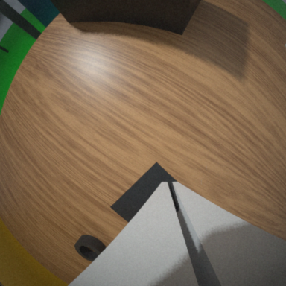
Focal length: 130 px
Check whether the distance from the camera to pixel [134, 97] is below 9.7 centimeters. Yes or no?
no
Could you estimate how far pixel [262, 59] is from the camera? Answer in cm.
11.5 centimeters
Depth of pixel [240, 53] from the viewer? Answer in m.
0.121 meters
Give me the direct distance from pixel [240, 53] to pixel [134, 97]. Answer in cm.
17.0 centimeters
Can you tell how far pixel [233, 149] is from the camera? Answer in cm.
13.0 centimeters
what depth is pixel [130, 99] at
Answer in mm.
141 millimeters
